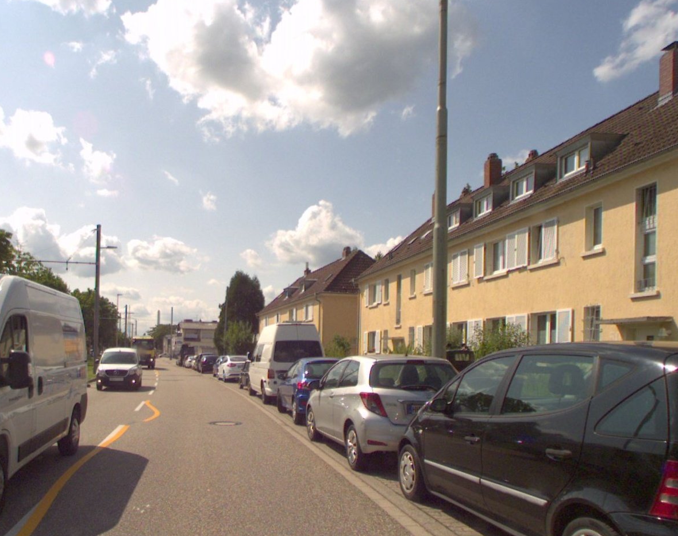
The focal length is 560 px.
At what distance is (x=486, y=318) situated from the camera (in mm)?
23402

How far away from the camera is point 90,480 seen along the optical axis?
231 inches

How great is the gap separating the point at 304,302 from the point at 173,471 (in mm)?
42789

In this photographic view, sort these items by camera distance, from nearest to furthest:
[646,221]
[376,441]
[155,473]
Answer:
[155,473], [376,441], [646,221]

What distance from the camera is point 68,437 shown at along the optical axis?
25.2 feet

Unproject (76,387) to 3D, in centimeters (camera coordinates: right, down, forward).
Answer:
(-399, 174, 773)

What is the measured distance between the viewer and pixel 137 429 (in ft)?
33.2

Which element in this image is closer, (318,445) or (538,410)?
(538,410)

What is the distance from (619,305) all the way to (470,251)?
820 cm

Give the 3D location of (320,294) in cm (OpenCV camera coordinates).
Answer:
(-182, 212, 4517)

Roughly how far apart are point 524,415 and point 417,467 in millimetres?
1715

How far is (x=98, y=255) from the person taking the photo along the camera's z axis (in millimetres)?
35360

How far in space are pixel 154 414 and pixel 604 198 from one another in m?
13.8

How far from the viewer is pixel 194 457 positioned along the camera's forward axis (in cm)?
750

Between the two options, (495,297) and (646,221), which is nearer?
(646,221)

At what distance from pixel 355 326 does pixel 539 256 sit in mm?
25377

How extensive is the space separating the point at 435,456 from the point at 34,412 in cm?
428

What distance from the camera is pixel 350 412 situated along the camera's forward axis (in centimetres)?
709

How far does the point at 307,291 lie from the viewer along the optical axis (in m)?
51.0

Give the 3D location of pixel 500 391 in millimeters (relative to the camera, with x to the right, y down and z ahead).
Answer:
(1176, 958, 4599)

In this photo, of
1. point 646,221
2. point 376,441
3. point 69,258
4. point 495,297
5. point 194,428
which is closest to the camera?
point 376,441

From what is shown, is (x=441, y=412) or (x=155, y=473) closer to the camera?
(x=441, y=412)

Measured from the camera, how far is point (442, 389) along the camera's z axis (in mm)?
5510
